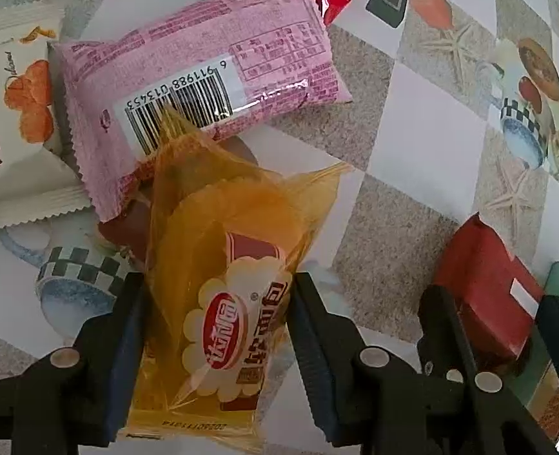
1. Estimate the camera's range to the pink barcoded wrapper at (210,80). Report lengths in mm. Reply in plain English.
The pink barcoded wrapper at (210,80) has a depth from the camera of 112 mm.
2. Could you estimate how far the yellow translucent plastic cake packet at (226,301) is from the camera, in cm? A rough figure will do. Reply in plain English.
From the viewpoint of this photo, the yellow translucent plastic cake packet at (226,301) is 10 cm away.
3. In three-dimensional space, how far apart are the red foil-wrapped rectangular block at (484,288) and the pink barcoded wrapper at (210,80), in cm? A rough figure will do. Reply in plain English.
The real-world distance between the red foil-wrapped rectangular block at (484,288) and the pink barcoded wrapper at (210,80) is approximately 14 cm.
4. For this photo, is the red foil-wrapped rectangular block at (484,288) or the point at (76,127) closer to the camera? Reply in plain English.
Between the red foil-wrapped rectangular block at (484,288) and the point at (76,127), the one that comes first in depth is the point at (76,127).
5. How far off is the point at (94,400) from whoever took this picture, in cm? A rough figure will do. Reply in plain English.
In this image, the depth of the point at (94,400) is roughly 7 cm.
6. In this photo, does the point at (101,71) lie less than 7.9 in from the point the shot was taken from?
yes
